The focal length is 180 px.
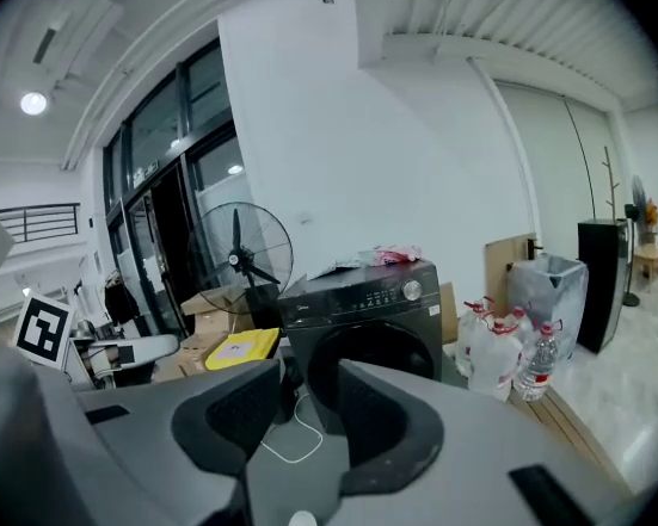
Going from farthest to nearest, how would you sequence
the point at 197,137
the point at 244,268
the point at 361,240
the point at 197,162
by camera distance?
the point at 197,162 → the point at 197,137 → the point at 361,240 → the point at 244,268

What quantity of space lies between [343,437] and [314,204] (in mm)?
1491

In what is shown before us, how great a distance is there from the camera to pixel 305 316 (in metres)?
0.64

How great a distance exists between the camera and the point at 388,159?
121.0 centimetres

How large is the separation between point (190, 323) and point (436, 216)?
3.01 metres

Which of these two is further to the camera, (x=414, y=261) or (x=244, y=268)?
(x=244, y=268)

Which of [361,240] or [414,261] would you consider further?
[361,240]

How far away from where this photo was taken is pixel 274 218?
1.14 meters

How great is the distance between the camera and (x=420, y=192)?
121.9 cm

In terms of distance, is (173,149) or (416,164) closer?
(416,164)

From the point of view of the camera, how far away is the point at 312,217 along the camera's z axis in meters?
1.33

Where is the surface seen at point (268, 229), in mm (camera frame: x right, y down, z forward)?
(-411, -232, 1178)

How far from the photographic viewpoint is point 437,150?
1157 millimetres

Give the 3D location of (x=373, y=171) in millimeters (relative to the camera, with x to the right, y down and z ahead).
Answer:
(326, -664, 1236)

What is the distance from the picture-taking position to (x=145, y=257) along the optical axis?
1.98m

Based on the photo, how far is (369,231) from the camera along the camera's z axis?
1303 mm

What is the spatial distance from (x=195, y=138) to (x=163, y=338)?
98.29 inches

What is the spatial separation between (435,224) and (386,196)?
41.5 cm

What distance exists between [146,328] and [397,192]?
13.842 feet

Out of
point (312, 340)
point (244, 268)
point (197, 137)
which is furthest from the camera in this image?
point (197, 137)

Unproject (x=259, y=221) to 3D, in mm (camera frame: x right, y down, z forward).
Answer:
(-464, -288, 1156)

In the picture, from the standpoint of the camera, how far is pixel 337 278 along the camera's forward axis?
2.408 ft

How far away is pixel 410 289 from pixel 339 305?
23.6 cm
